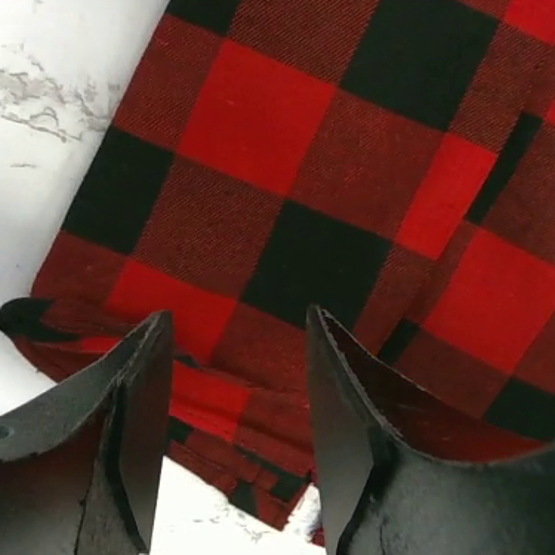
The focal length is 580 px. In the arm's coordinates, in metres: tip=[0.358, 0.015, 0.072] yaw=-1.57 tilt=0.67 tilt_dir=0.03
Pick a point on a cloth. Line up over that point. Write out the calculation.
Cloth: at (415, 116)
Where the gripper would land: (241, 279)
Error right in the image ≈ 0.056 m
Error up in the image ≈ 0.053 m
Image right, in the arm's axes = (cos(yaw), sin(yaw)) = (cos(-1.57), sin(-1.57)) = (0.001, -1.000)
Image up, in the arm's axes = (-sin(yaw), cos(yaw)) = (1.000, 0.001)
Move = error right × image right + error up × image up = 0.056 × (0.001, -1.000) + 0.053 × (1.000, 0.001) = (0.053, -0.056) m
Target = tip + move = (0.358, 0.015) + (0.053, -0.056) = (0.411, -0.041) m
Length of the move = √(0.053² + (-0.056)²) = 0.077 m
Lined up before the move (within 0.02 m)? 0.077 ≥ 0.02, so no
